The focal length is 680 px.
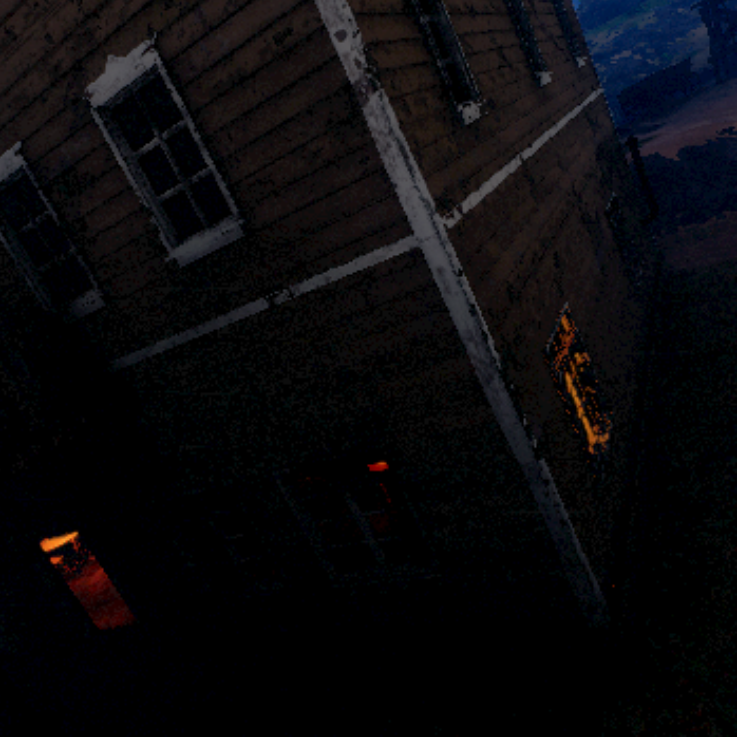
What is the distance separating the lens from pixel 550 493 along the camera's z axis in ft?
19.4

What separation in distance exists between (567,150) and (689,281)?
783cm

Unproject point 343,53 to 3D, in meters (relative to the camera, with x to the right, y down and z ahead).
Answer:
(-0.18, -2.28, 4.97)

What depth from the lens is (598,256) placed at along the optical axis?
10.3 m

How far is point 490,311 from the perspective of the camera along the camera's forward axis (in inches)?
233

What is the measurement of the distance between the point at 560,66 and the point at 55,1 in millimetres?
8672

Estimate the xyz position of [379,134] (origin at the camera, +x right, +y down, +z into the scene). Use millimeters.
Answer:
(80, -1749, 5118)

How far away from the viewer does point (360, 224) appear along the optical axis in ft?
18.1

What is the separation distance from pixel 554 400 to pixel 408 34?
361 cm

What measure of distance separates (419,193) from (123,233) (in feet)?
10.0

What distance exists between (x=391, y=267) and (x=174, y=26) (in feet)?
8.44

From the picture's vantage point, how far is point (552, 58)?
37.0 feet

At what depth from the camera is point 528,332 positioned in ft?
21.6

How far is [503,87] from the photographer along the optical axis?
26.9 ft

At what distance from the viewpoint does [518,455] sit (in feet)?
19.2

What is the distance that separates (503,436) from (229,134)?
11.3 feet

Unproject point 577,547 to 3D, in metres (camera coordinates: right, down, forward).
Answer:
(1.89, 1.63, 6.10)

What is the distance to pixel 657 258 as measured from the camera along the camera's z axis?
52.0 ft
